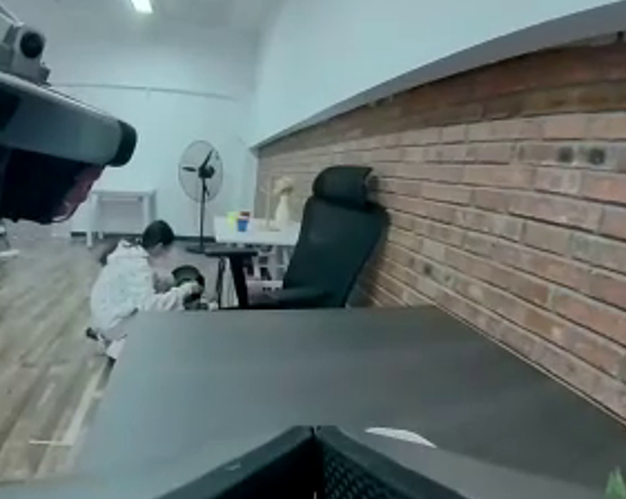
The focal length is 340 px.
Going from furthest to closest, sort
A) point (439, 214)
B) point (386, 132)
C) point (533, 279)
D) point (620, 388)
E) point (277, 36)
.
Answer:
1. point (277, 36)
2. point (386, 132)
3. point (439, 214)
4. point (533, 279)
5. point (620, 388)

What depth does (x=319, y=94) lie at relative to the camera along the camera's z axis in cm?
163.7

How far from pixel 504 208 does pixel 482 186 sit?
0.10 m

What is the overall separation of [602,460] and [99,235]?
16.404ft

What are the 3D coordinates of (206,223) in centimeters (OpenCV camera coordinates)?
(-140.0, -34.1, 432.5)

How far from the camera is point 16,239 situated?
3790 millimetres

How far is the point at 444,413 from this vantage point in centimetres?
46.1

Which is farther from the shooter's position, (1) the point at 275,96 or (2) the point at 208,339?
(1) the point at 275,96

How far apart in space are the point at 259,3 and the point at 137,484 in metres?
4.29

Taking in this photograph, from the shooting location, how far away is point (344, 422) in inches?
16.95

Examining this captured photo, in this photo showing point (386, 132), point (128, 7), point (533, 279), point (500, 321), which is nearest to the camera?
point (533, 279)

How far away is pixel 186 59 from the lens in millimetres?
3879

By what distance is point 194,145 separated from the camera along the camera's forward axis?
3.97m

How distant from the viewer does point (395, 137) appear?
1.21 metres

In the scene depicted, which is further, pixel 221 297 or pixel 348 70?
pixel 221 297

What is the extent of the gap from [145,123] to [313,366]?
4.35 m

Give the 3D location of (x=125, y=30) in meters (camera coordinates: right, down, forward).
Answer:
(-2.377, -2.808, 3.612)

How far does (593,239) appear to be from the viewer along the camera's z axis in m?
0.52

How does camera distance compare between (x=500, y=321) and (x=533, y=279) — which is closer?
(x=533, y=279)

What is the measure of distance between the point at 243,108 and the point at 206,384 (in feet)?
14.05

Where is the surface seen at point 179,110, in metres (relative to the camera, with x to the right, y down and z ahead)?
(-1.689, -1.770, 3.991)

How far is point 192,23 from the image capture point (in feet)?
12.47

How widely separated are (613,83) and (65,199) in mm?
811
